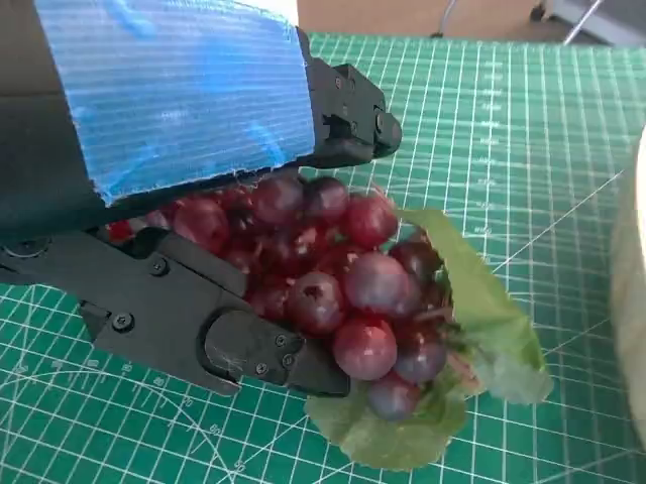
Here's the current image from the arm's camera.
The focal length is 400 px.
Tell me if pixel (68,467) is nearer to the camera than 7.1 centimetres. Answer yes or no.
no
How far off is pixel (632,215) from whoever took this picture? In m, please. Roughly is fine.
approximately 0.12 metres
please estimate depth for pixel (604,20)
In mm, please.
approximately 1602 millimetres
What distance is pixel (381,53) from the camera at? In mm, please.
approximately 274 millimetres
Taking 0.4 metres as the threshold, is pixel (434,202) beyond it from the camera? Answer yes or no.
no
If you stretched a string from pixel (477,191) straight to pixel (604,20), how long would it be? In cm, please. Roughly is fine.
approximately 198 centimetres
